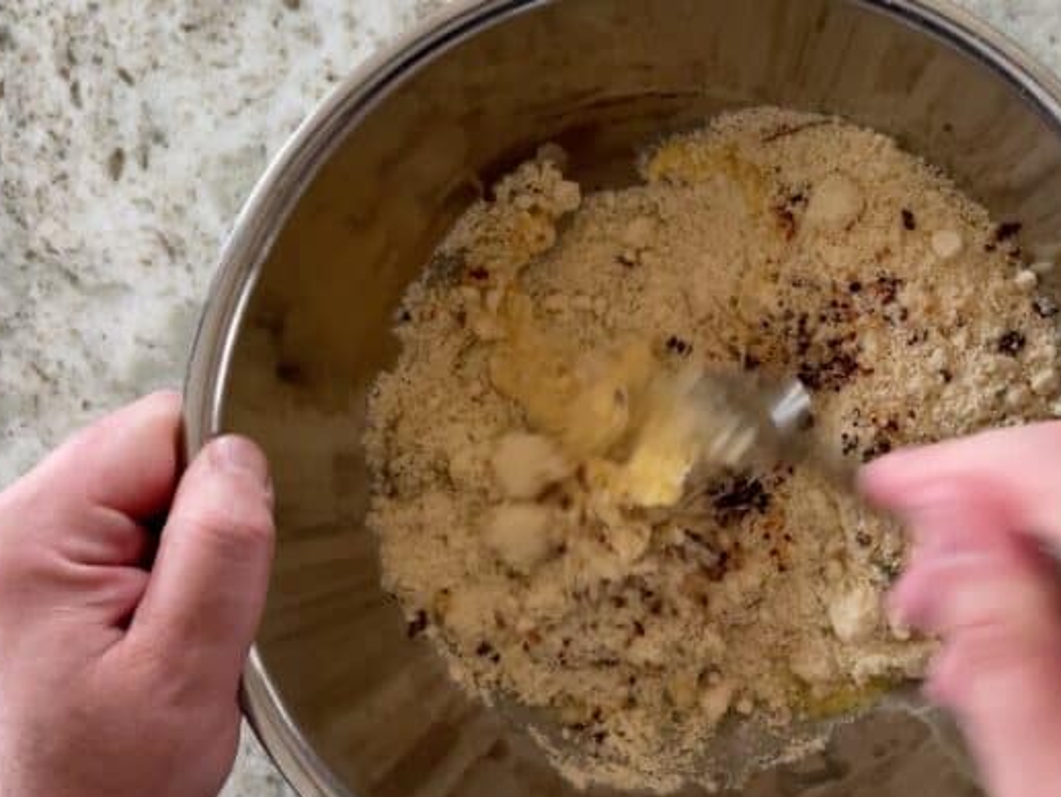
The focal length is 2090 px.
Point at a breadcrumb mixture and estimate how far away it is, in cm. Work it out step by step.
Pixel: (624, 504)
Edge pixels: (458, 676), (932, 171)
Size in pixels = √((932 - 458)² + (676 - 171)²) = 693 px
Actual size ≈ 19.0 cm
Distance from the camera = focal length × actual size / size in pixels = 2090 × 19.0 / 693 = 57.3 cm
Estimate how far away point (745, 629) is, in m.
0.574
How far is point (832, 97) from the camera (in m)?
0.575
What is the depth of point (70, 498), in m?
0.481
